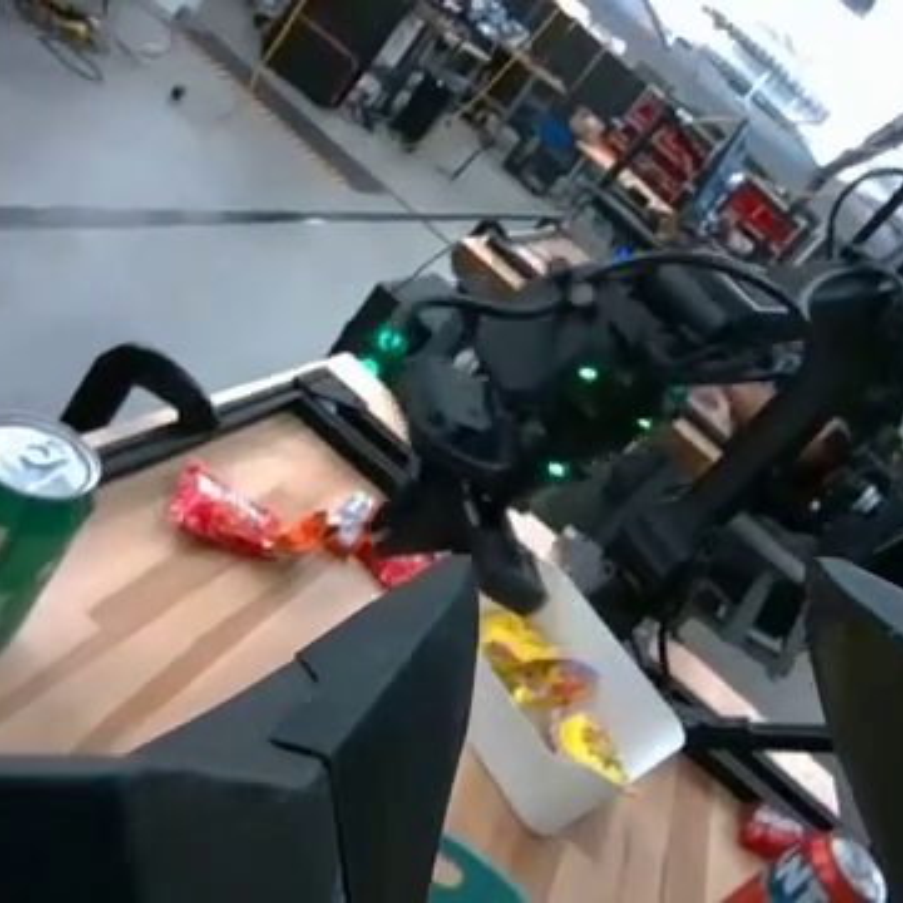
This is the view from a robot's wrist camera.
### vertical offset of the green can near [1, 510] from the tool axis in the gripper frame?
Down 84 mm.

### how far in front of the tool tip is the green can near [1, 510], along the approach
221 mm.

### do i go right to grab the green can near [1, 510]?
No

